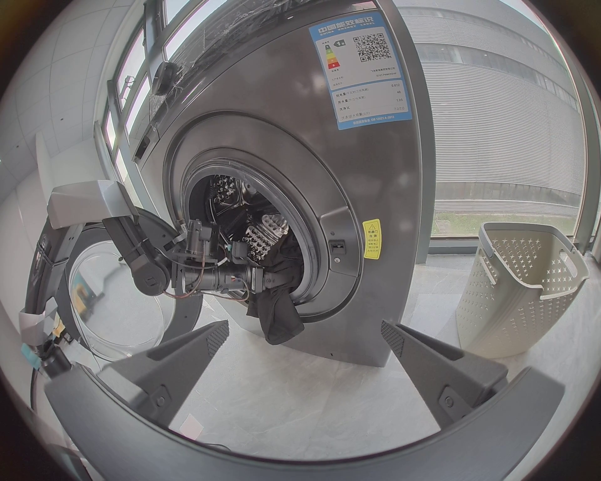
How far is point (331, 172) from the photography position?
0.157 m

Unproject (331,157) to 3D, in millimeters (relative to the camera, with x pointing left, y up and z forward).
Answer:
(-30, 80, 148)

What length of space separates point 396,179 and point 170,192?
421 mm

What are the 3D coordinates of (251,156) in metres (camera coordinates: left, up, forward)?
(0.061, 0.105, 0.185)

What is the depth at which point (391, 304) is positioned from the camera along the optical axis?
0.223 metres

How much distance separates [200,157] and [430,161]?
2.293 ft

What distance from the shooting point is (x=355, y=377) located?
39.0 centimetres

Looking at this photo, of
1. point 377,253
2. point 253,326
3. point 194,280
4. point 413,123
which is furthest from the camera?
point 253,326

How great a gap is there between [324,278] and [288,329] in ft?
0.496

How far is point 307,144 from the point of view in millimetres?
149

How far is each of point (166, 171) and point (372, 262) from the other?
41.0 cm

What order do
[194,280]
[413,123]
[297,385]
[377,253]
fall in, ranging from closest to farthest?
[413,123] < [377,253] < [194,280] < [297,385]

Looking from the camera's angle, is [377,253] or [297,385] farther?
[297,385]

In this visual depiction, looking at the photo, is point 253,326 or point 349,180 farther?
point 253,326

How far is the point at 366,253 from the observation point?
0.630ft

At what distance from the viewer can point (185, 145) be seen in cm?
21.0

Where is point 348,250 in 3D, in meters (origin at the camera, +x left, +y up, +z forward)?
(-0.062, -0.013, 0.206)

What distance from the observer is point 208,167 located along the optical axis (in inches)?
8.49

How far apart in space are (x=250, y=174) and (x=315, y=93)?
0.402 ft

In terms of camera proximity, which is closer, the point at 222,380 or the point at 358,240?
the point at 358,240

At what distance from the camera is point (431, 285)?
56.8 cm

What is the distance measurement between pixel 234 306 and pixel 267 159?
0.484 m

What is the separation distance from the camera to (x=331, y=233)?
20.5 centimetres
